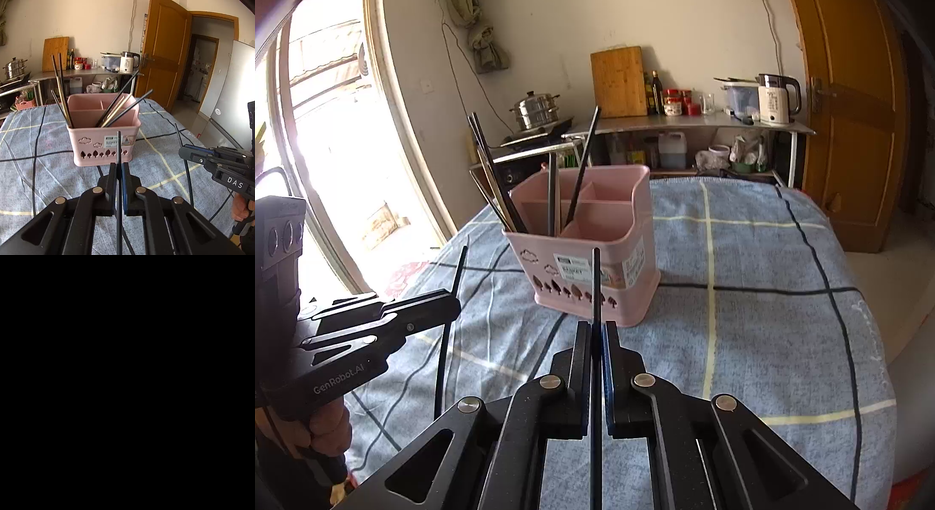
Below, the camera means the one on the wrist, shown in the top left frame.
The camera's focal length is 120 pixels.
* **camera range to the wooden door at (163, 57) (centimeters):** 132.7
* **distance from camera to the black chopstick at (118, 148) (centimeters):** 13.5
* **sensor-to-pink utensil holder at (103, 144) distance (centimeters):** 24.0
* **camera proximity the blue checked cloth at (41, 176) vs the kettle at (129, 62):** blue checked cloth
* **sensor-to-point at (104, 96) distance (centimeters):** 27.4
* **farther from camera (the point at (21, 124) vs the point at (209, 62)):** point at (209, 62)
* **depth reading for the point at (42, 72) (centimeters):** 104.8
